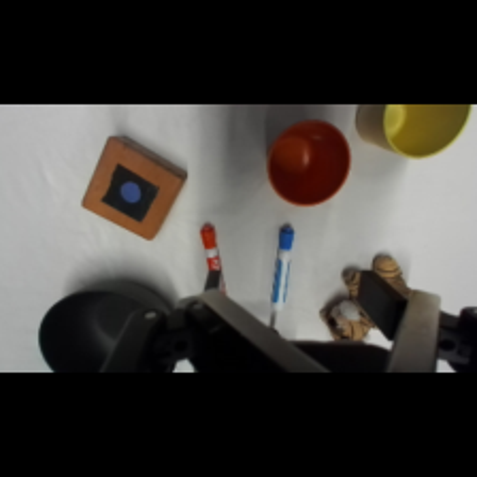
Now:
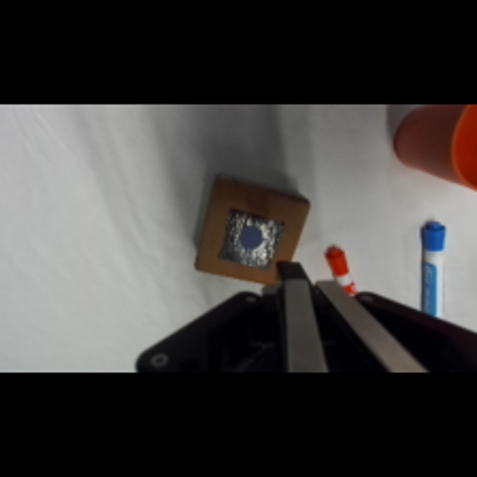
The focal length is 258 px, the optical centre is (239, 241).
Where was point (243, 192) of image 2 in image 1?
[130, 154]
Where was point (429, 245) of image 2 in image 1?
[281, 244]
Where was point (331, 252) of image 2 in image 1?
[204, 227]
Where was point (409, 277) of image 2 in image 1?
[266, 267]
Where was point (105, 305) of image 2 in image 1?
[5, 220]
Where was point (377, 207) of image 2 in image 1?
[248, 203]
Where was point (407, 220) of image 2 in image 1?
[270, 220]
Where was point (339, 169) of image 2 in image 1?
[222, 163]
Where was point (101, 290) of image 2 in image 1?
[3, 205]
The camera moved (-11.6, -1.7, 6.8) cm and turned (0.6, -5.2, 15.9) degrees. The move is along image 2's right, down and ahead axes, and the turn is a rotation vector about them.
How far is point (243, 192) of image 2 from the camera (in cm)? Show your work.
In image 1: (130, 154)
Lens distortion: small
Corrected for the turn = (130, 154) rotated by (-0.6, 5.2, -15.9) degrees = (138, 189)
Shift in x = 138 − 243 = -105 px
Pixels from centre = 138 − 239 = -101 px
Depth = (focal length × move right − pixels from centre × move ahead) ÷ shift = (258 × (-11.6) − (-101) × 6.8) ÷ (-105) = (-2992.8 − (-686.8)) ÷ (-105) = -2306 ÷ (-105) = 22.0 cm
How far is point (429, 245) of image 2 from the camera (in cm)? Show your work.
In image 1: (281, 244)
Lens distortion: small
Corrected for the turn = (281, 244) rotated by (-0.6, 5.2, -15.9) degrees = (305, 232)
Shift in x = 305 − 429 = -124 px
Pixels from centre = 305 − 239 = 66 px
Depth = (focal length × move right − pixels from centre × move ahead) ÷ shift = (258 × (-11.6) − 66 × 6.8) ÷ (-124) = (-2992.8 − 448.8) ÷ (-124) = -3441.6 ÷ (-124) = 27.8 cm
